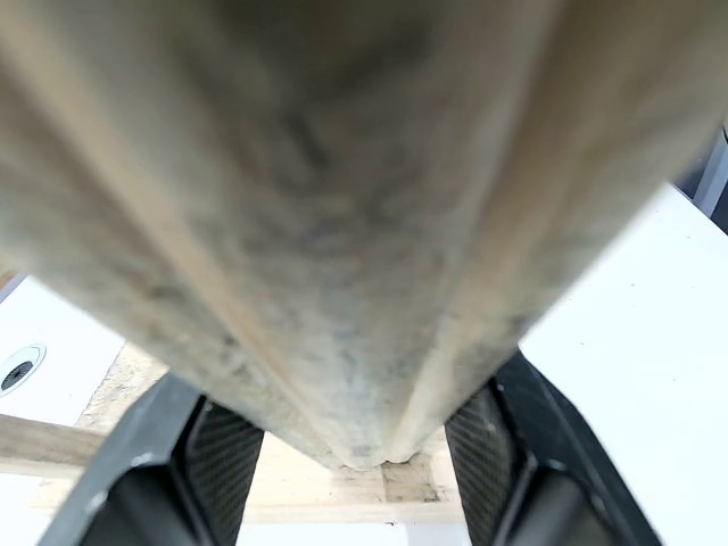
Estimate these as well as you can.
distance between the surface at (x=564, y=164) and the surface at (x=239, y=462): 8 centimetres
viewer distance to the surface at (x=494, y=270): 4 centimetres
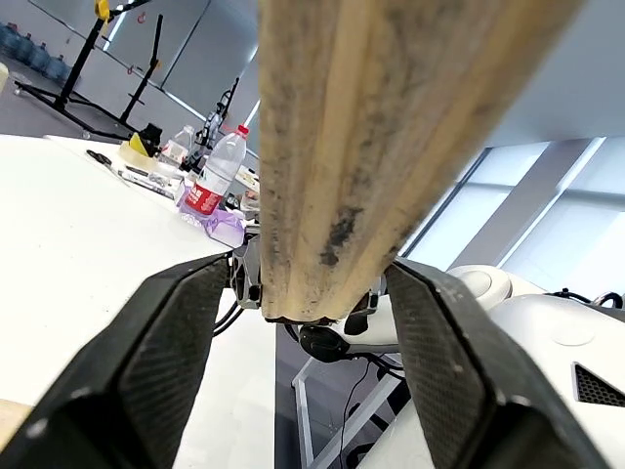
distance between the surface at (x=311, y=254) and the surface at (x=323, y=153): 4 centimetres
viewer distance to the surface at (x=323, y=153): 6 centimetres
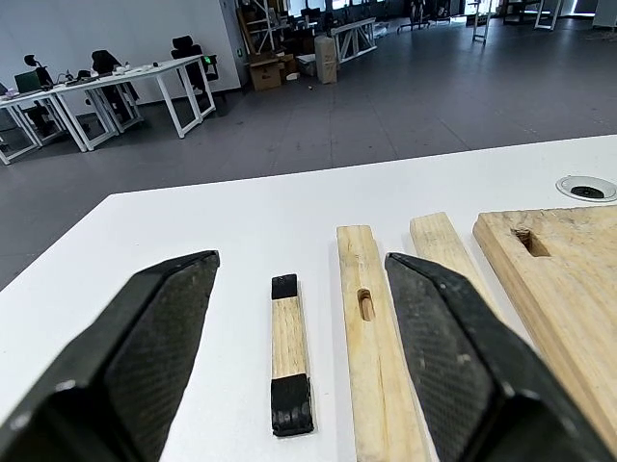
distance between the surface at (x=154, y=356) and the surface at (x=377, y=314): 18 centimetres
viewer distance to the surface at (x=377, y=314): 22 centimetres
